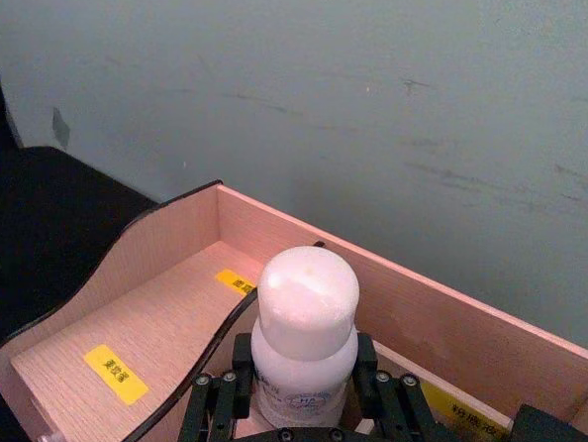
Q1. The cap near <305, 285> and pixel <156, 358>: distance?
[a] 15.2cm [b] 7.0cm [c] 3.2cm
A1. a

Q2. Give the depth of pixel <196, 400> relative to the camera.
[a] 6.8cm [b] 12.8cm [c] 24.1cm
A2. b

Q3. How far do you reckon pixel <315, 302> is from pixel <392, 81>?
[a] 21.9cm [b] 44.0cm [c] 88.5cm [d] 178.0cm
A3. a

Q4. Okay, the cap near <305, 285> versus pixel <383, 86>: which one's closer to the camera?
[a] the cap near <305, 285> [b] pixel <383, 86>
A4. a

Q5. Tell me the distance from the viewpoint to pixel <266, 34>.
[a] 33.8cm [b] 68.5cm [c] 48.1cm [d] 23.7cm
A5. a

